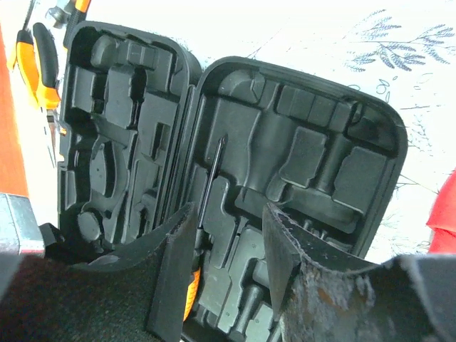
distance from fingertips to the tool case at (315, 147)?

7.2 cm

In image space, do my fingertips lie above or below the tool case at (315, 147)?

Below

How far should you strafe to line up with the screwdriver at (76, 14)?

Left 15.7 cm

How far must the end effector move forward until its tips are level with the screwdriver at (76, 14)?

22.2 cm

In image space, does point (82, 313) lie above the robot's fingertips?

No

